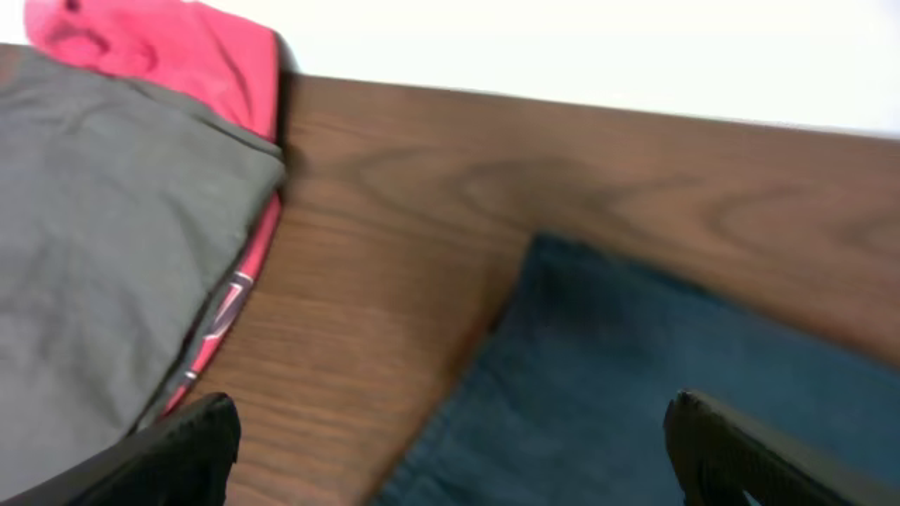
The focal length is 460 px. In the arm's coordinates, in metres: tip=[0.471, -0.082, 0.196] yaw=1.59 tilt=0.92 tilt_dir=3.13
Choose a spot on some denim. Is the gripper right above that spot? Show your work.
Denim: pixel (613, 336)
Going straight down, the gripper lands at: (437, 459)
Gap right in the picture ≈ 0.119 m
Gap up in the picture ≈ 0.078 m
Picture right, in the arm's axes = (cos(yaw), sin(yaw)) = (cos(1.59), sin(1.59)) = (-0.019, 1.000)
Picture up, in the arm's axes = (-sin(yaw), cos(yaw)) = (-1.000, -0.019)
Move = gap right × picture right + gap up × picture up = 0.119 × (-0.019, 1.000) + 0.078 × (-1.000, -0.019) = (-0.080, 0.118) m
Goal = tip + move = (0.471, -0.082) + (-0.080, 0.118) = (0.391, 0.036) m
Length of the move = √((-0.080)² + 0.118²) = 0.143 m
Lined up (within 0.02 m)? 0.143 ≥ 0.02, so no
